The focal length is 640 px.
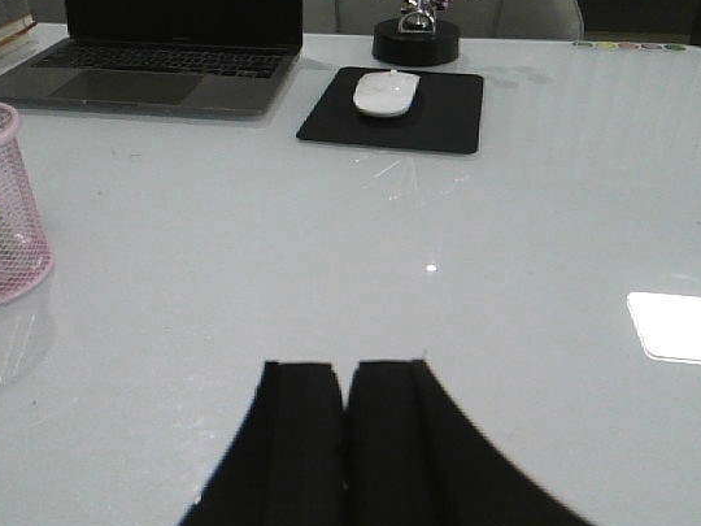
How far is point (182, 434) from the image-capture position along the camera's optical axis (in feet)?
1.00

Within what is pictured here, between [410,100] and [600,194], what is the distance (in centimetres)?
20.0

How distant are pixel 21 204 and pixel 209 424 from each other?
18.1 centimetres

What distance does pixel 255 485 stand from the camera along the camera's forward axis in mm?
82

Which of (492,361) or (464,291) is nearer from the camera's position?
(492,361)

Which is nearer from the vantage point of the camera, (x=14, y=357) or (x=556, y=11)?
(x=14, y=357)

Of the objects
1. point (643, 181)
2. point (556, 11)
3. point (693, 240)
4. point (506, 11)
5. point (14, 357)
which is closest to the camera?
point (14, 357)

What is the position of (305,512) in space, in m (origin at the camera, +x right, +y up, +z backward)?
(-0.006, -0.030, -0.080)

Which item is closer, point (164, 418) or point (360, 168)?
point (164, 418)

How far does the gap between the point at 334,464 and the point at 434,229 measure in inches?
14.70

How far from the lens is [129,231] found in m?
0.45

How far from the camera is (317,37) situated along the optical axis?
843mm

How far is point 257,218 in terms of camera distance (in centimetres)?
46.3

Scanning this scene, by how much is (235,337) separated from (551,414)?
170 mm

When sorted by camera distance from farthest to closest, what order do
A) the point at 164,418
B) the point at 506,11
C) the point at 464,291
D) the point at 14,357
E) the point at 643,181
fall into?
the point at 506,11, the point at 643,181, the point at 464,291, the point at 14,357, the point at 164,418

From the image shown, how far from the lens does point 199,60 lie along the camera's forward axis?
0.72 metres

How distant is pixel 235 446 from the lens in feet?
0.30

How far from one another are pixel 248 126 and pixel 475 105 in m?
0.23

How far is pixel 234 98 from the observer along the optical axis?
24.92 inches

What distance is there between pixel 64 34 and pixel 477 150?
60.6cm

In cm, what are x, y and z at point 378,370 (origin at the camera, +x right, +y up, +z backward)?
(0.5, -1.9, -11.2)

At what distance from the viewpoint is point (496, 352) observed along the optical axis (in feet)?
1.16

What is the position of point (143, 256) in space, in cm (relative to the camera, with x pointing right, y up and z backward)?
(-13.7, 0.4, -42.2)
